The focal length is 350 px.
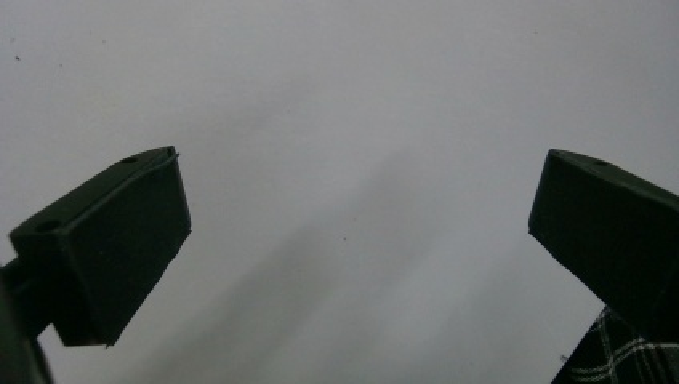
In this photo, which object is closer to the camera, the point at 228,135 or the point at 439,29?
the point at 228,135

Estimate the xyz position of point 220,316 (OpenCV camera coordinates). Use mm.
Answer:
(-46, 48, 135)

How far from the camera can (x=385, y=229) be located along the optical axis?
157 millimetres

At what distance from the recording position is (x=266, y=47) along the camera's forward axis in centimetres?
19.4

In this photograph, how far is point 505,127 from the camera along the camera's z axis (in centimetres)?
18.9

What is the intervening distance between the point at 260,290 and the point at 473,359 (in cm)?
9.0

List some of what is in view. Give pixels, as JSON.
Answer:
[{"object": "checked sleeve", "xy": [617, 354]}]

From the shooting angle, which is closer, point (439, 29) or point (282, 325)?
point (282, 325)

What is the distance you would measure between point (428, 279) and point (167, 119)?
0.143m

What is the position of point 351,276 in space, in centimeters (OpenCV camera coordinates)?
(0.5, 3.5, 14.7)

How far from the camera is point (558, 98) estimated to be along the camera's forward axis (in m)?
0.203

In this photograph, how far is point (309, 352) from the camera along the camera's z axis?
133 mm

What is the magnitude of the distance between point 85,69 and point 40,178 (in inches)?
2.42

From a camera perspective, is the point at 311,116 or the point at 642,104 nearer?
the point at 311,116

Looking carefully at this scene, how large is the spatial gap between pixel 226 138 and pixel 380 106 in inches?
3.18

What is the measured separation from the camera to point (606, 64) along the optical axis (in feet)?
0.722

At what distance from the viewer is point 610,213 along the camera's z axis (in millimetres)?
69

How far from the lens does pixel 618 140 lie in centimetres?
19.5
